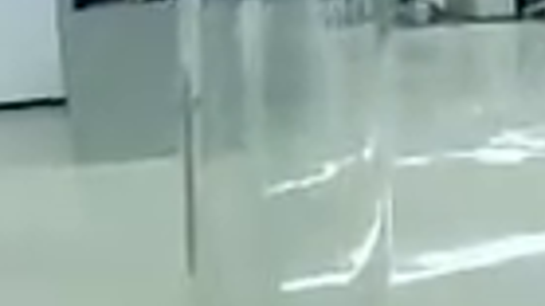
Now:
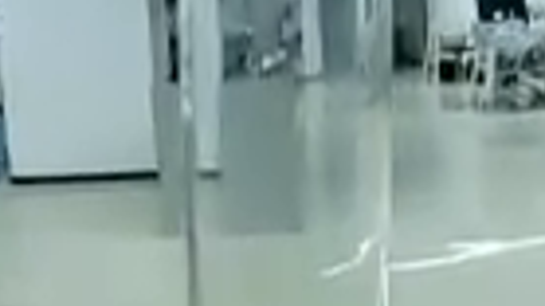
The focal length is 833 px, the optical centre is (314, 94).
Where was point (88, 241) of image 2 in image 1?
[0, 170]
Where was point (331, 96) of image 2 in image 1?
moved
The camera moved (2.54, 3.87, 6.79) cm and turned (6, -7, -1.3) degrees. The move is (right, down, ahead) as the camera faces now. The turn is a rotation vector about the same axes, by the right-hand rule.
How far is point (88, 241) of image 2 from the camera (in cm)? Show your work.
In image 1: (0, 170)
Lens distortion: too large to triangulate
Estimated depth ≈ 366.8 cm
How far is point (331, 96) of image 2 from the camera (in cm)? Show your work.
In image 1: it moved, so can't triangulate
Estimated depth ≈ 8.6 cm
